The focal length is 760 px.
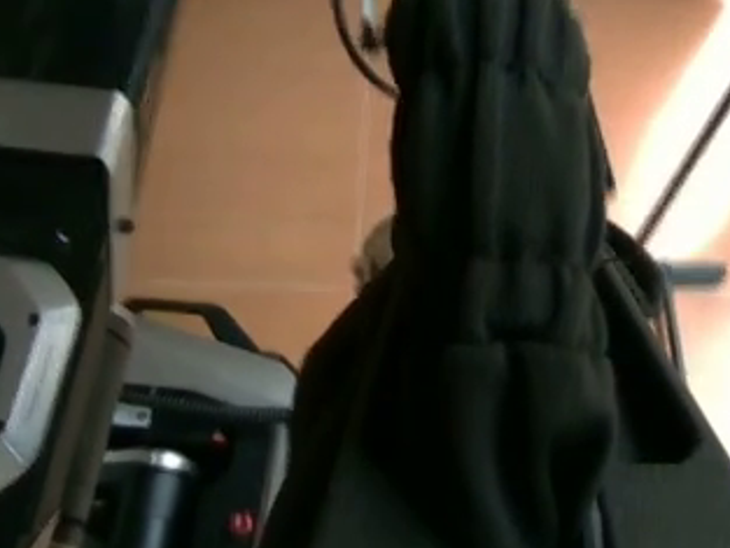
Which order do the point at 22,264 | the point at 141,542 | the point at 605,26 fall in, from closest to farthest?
the point at 22,264
the point at 141,542
the point at 605,26

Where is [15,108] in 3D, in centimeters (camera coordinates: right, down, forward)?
(-21.9, -10.5, 49.2)

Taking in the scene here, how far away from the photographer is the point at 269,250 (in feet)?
4.636

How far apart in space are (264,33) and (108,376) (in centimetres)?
122.7

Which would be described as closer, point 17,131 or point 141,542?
point 17,131

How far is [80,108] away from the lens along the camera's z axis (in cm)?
49.4

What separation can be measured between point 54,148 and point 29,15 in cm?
11.2

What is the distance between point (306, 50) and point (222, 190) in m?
0.375

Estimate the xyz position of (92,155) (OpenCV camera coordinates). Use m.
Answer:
(-0.167, -0.074, 0.480)

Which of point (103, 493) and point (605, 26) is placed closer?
point (103, 493)

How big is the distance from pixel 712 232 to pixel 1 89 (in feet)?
4.146

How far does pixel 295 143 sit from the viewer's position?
1507mm

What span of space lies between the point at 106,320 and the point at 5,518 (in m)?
0.133

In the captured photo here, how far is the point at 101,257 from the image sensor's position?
490 mm

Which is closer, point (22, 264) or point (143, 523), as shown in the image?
point (22, 264)

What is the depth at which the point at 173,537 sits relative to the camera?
1006 mm

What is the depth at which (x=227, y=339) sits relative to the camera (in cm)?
110.8

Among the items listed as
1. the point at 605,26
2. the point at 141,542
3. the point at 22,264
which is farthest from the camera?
the point at 605,26

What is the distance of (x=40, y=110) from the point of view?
19.38 inches

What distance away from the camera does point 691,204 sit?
140.8 cm

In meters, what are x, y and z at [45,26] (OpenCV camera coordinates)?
(-0.212, -0.166, 0.520)

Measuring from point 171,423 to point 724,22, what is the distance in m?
1.437

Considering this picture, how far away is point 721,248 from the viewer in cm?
136.7
